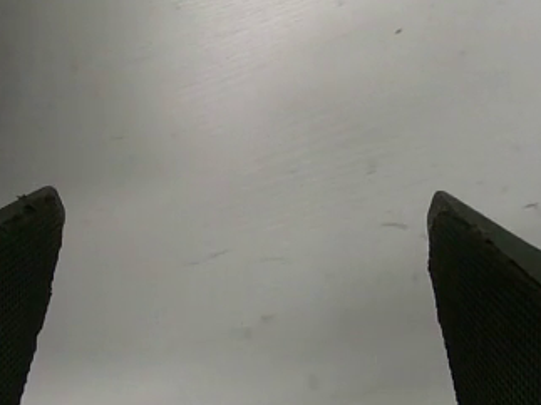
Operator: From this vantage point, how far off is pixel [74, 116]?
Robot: 41.4 centimeters
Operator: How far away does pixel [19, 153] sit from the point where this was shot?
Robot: 42.2 centimeters
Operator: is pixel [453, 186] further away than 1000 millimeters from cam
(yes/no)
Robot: no
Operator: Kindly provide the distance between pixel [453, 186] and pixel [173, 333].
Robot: 20.4 centimeters
